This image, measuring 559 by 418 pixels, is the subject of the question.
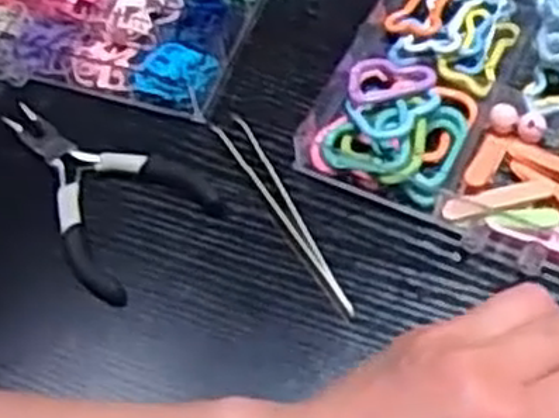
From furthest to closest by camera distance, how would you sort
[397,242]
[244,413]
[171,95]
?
[171,95] > [397,242] > [244,413]

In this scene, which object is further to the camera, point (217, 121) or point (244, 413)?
point (217, 121)

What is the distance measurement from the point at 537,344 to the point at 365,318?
0.320 feet

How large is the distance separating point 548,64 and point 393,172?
3.84 inches

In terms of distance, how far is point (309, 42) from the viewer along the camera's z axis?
0.515m

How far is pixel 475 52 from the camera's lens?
490 millimetres

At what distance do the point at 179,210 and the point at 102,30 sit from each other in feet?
0.371

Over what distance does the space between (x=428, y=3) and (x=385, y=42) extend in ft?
0.115

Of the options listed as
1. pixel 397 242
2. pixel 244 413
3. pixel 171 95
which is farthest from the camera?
pixel 171 95

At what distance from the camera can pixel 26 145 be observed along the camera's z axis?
0.494m

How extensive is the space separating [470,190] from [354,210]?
0.054 metres

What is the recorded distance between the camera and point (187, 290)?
450mm

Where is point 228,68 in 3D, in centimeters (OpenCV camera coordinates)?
(-2.5, -6.9, 50.5)

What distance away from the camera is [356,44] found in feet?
1.613

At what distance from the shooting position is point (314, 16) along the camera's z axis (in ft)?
1.730

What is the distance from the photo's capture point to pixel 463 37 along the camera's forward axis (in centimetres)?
49.3

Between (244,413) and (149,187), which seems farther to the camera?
(149,187)

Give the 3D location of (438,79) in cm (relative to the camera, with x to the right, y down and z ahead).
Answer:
(7.4, -6.1, 47.5)

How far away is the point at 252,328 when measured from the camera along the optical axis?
0.438 metres

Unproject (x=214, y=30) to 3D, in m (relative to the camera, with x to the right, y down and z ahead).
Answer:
(-0.032, -0.089, 0.509)

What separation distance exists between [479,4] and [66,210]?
224 mm

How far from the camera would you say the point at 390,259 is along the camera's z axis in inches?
17.63

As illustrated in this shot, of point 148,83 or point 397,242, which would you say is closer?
point 397,242
